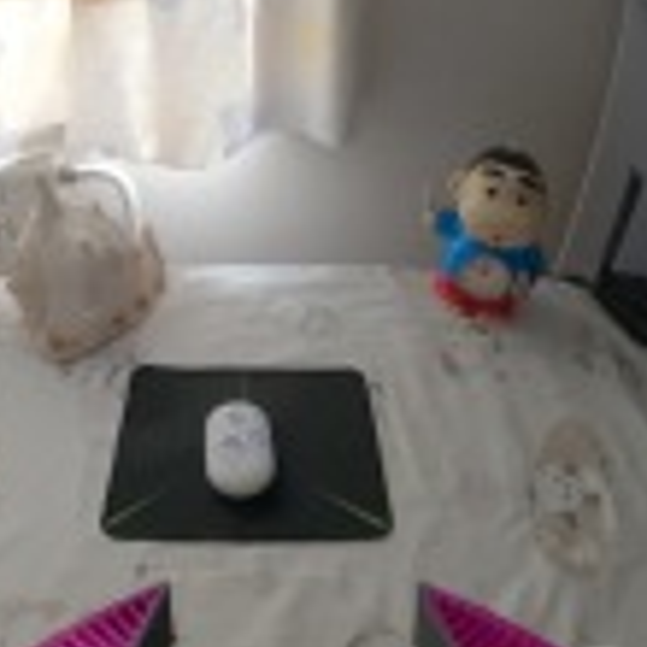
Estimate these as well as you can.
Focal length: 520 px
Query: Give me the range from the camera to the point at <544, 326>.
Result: I'd say 26.5 inches.
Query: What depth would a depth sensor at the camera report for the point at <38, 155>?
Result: I'd say 29.5 inches.
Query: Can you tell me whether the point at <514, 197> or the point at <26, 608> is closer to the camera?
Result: The point at <26, 608> is closest.
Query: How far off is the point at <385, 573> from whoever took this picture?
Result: Maybe 15.0 inches.
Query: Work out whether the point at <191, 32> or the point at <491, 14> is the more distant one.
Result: It would be the point at <491, 14>.
